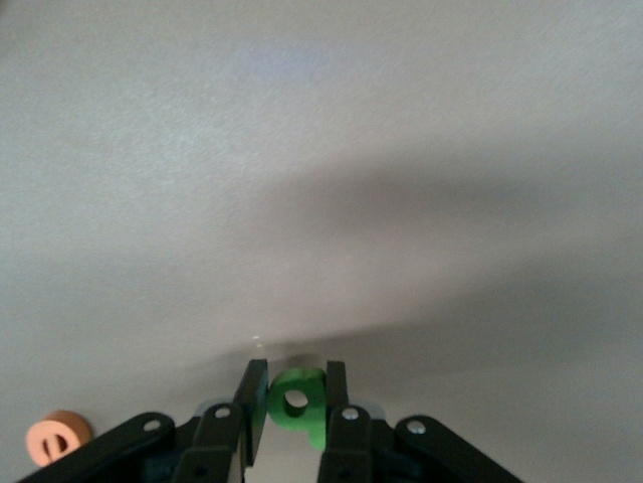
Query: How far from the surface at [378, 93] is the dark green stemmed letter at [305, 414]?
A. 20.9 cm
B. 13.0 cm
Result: B
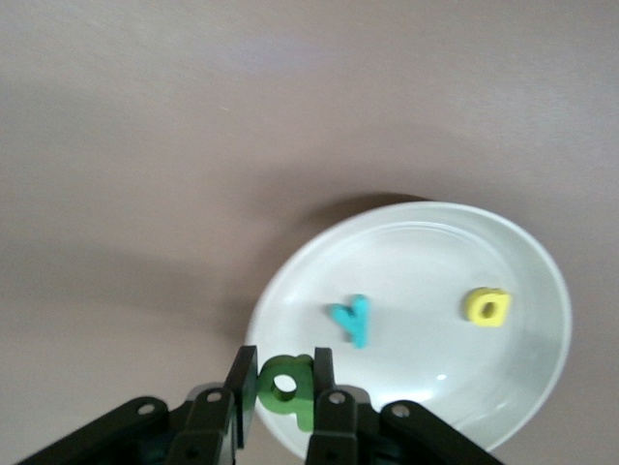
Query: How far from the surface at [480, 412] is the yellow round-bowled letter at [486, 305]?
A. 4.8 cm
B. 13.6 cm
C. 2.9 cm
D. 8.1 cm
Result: D
